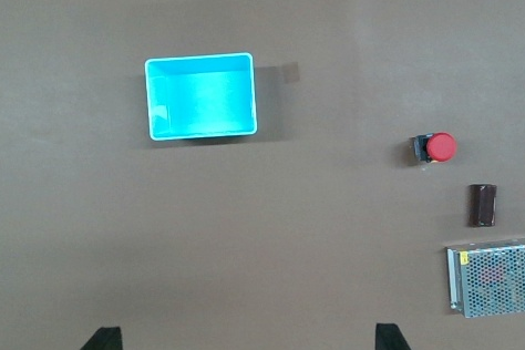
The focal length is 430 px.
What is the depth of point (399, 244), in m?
0.65
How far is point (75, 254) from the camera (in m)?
0.65
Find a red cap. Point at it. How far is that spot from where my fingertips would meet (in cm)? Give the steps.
Where the fingertips would meet: pixel (251, 335), depth ≈ 16.4 cm
Red cap: pixel (441, 146), depth ≈ 56.5 cm
Ahead = object depth - fingertip depth = 56.5 - 16.4 = 40.1 cm
Right of the fingertips ≈ 22.6 cm
Down from the fingertips ≈ -9.7 cm
Total distance = √(ahead² + right² + down²) = √(40.1² + 22.6² + (-9.7)²) = 47.0 cm
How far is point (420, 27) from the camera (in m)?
0.63
